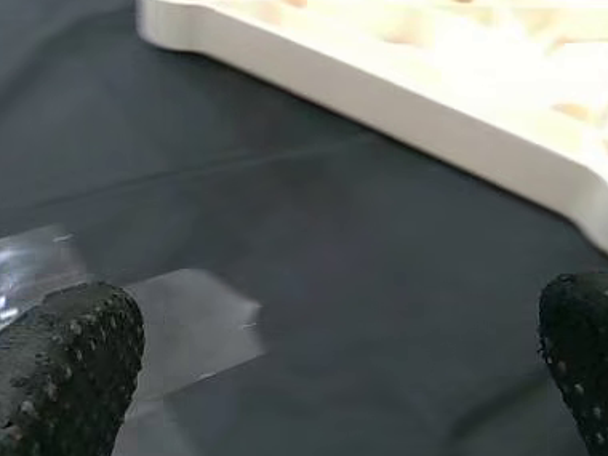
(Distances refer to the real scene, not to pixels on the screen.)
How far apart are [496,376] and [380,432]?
0.059 meters

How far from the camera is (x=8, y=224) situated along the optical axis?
0.881ft

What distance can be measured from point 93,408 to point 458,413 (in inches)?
7.04

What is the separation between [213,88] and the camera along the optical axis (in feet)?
1.310

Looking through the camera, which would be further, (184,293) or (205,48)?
(205,48)

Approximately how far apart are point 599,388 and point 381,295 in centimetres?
19.2

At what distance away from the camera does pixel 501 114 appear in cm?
37.0

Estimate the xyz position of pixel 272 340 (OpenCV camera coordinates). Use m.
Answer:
(-0.012, 0.042, 0.244)

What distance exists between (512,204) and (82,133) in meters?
0.233

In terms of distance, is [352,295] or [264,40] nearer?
[352,295]

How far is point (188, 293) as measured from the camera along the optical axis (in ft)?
0.838

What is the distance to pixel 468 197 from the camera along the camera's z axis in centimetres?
35.2

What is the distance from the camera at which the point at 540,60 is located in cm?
51.1

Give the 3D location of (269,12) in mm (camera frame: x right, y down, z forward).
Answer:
(-23, -146, 442)

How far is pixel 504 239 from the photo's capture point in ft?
1.075

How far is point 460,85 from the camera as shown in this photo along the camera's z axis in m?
0.392

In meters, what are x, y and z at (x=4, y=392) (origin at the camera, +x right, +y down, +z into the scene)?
(-0.031, 0.017, 0.065)

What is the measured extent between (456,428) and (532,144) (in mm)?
183

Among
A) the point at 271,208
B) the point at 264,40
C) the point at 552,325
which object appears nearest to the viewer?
the point at 552,325

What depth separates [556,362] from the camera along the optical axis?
0.319ft

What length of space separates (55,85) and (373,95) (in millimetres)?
183

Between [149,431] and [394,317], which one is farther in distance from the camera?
[394,317]

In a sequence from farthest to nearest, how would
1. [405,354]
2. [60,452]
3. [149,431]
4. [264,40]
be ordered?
[264,40], [405,354], [149,431], [60,452]
